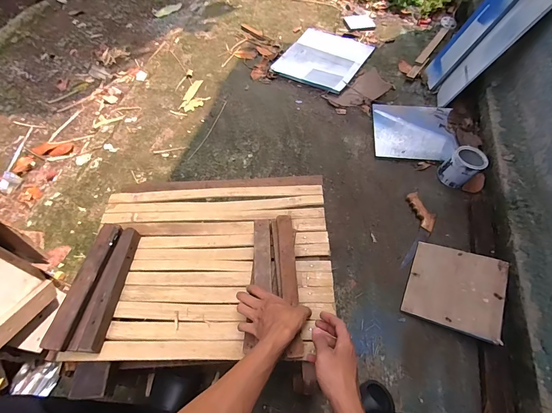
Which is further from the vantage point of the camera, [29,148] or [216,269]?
[29,148]

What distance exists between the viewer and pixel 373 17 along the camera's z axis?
1815mm

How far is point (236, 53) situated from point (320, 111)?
0.640 m

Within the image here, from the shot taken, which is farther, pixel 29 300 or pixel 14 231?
pixel 29 300

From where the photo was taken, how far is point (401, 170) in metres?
1.219

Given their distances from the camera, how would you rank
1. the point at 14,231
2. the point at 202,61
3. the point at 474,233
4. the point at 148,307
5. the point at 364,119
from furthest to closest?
the point at 202,61, the point at 364,119, the point at 474,233, the point at 14,231, the point at 148,307

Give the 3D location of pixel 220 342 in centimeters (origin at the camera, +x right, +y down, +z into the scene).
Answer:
(-10.0, 24.7, 55.8)

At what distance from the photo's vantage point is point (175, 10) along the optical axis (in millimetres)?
2025

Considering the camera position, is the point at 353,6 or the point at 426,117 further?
the point at 353,6

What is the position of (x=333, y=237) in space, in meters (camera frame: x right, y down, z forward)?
(0.202, 0.109, 1.089)

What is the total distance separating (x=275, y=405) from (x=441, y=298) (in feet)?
1.854

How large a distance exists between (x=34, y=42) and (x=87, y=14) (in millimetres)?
397

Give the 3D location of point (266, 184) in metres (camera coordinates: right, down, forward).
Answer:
(-0.024, -0.055, 0.763)

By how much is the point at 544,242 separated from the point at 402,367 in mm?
544

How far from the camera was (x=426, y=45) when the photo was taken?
5.297 ft

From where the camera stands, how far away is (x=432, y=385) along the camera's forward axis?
843 mm

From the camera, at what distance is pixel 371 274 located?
1.011 metres

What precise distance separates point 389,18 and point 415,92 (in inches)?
26.80

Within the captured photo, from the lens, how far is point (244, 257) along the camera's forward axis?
0.646 m

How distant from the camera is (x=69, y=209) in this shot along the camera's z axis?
47.18 inches

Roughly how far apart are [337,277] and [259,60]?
4.021 feet

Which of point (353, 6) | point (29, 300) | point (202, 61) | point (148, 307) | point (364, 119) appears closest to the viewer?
point (148, 307)

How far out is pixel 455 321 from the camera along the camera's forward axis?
34.39 inches
